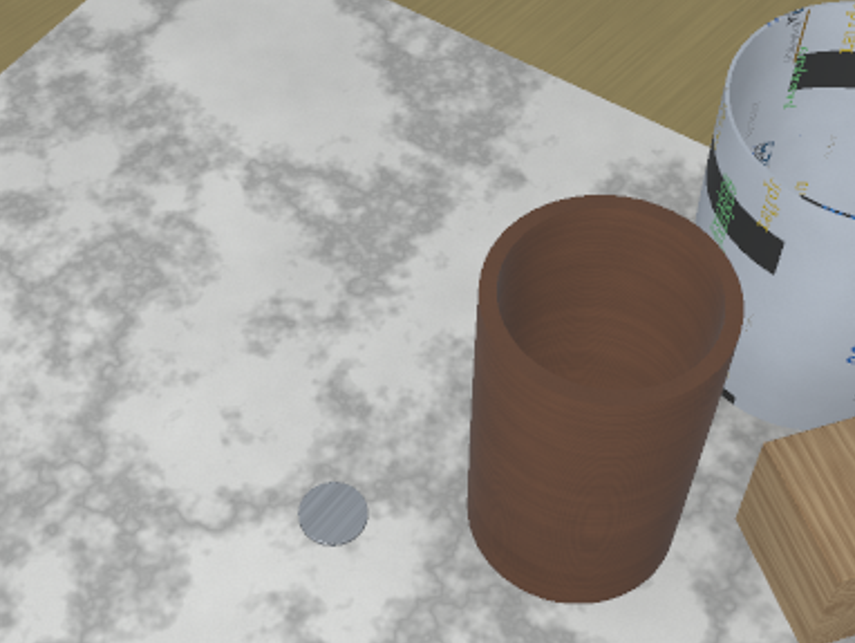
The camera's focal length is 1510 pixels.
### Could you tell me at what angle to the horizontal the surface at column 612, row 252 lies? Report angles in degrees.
90 degrees

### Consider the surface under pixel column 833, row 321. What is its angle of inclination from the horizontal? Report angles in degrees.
89 degrees

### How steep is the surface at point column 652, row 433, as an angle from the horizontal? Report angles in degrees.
90 degrees

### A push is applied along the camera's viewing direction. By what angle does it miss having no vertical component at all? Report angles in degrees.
54 degrees

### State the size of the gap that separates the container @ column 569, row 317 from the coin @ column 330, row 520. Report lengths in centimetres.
3.2 centimeters

